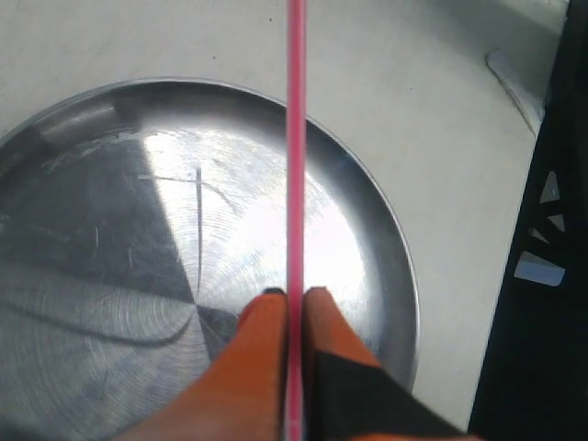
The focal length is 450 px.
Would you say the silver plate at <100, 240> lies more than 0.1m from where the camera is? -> Yes
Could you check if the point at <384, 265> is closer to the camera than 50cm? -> Yes
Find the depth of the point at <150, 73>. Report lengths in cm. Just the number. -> 27.9
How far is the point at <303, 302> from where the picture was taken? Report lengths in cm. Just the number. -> 10.5
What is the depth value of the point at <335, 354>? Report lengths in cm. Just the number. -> 8.4
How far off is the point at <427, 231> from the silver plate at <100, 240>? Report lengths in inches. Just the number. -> 7.9
